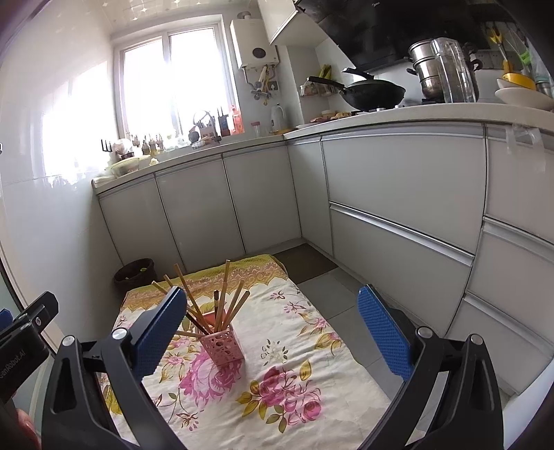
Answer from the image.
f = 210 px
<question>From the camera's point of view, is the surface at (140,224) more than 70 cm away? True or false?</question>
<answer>true</answer>
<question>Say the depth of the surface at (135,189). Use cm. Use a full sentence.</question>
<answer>The surface at (135,189) lies at roughly 101.8 cm from the camera.</answer>
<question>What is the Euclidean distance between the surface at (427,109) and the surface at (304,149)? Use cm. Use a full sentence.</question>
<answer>The surface at (304,149) lies at a distance from the surface at (427,109) of about 75.0 cm.</answer>
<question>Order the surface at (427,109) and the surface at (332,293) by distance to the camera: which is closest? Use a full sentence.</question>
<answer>In the depth comparison of the surface at (427,109) and the surface at (332,293), the closer one is the surface at (427,109).</answer>
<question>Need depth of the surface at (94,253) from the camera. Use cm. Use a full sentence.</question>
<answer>Seen from the camera, the surface at (94,253) lies at a depth of 79.1 cm.</answer>
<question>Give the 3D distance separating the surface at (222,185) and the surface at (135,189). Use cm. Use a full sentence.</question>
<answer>The segment joining the surface at (222,185) and the surface at (135,189) has a length of 51.6 cm.</answer>
